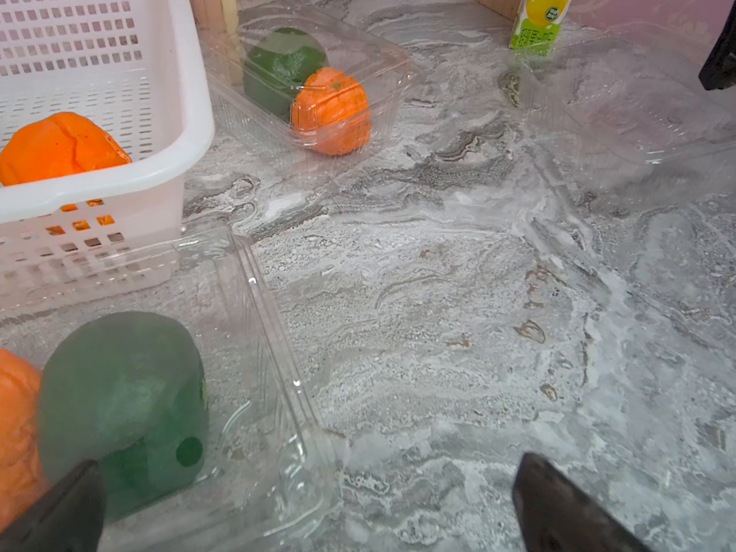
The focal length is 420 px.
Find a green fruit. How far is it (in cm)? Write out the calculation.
Location: (288, 56)
Opposite edges: (257, 103), (305, 32)
Span in pixels = √((305 - 257)² + (103 - 32)²) = 86 px
Actual span ≈ 6.8 cm
Distance from the camera = focal length · actual span / span in pixels = 420 · 6.8 / 86 = 33.2 cm
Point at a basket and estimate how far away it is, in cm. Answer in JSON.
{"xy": [40, 33], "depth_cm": 39.7}
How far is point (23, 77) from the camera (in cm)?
41.0
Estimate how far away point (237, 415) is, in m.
0.206
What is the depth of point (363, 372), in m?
0.221
